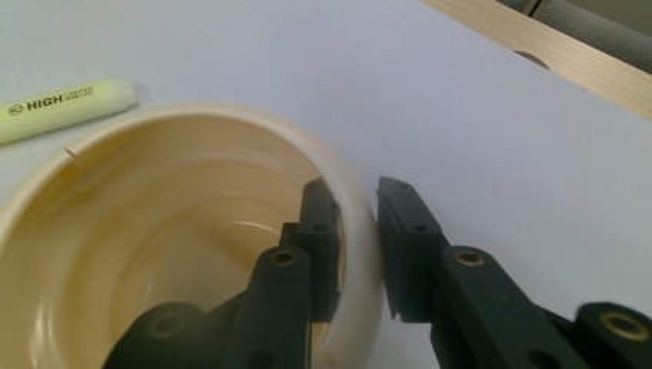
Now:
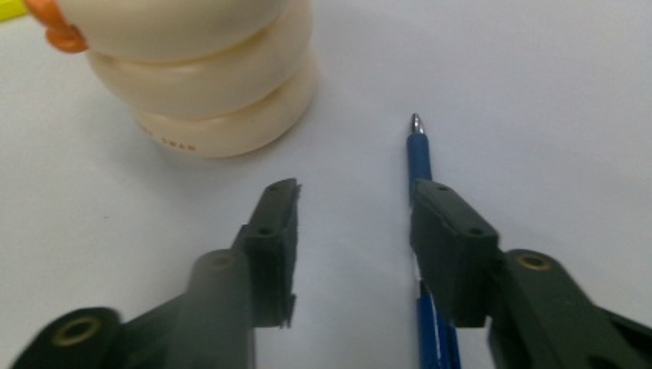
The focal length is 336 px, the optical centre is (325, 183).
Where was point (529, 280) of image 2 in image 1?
on the gripper
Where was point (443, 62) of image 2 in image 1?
hidden
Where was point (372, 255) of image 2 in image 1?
out of view
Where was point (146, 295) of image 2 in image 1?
out of view
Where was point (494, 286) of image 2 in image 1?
on the gripper
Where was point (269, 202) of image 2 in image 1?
on the gripper
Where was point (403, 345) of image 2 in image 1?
out of view
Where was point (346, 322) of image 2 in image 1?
out of view
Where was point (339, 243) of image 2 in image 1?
out of view
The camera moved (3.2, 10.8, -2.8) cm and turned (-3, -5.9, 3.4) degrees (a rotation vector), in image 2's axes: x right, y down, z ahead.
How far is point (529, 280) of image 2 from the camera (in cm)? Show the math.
In image 1: it moves with the camera, so can't triangulate
Depth ≈ 6.2 cm
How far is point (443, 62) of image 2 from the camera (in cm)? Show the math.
In image 1: hidden, so can't triangulate
Depth ≈ 20.7 cm
